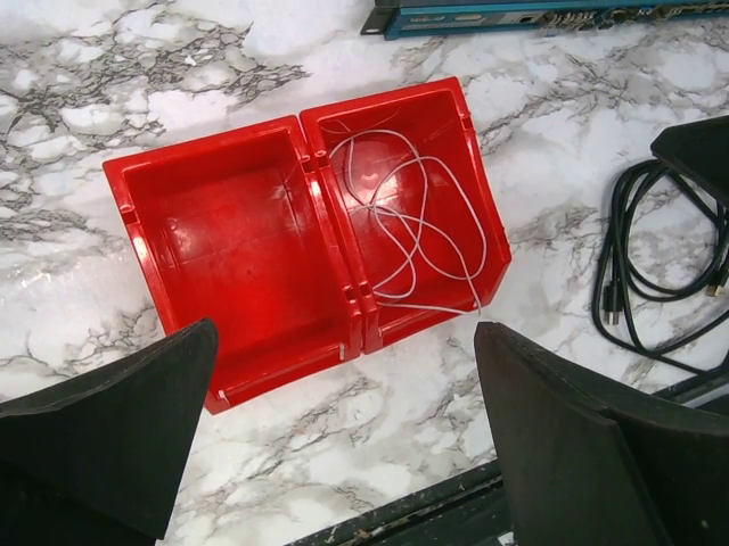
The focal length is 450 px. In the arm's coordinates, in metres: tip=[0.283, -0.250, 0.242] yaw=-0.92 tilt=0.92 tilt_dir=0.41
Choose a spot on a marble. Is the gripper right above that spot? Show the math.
Marble: pixel (109, 79)
Where the gripper would land: (281, 304)
Offset right in the image ≈ -0.125 m
Offset up in the image ≈ 0.169 m
Image right, in the arm's axes = (cos(yaw), sin(yaw)) = (cos(-0.92), sin(-0.92)) = (0.606, -0.796)
Image up, in the arm's axes = (-sin(yaw), cos(yaw)) = (0.796, 0.606)
Move = offset right * image right + offset up * image up = -0.125 * (0.606, -0.796) + 0.169 * (0.796, 0.606) = (0.059, 0.202) m
Target = tip + move = (0.283, -0.250) + (0.059, 0.202) = (0.342, -0.048) m
Length of the move = sqrt(0.059^2 + 0.202^2) = 0.210 m
Lined up (within 0.02 m)? 0.210 >= 0.02, so no
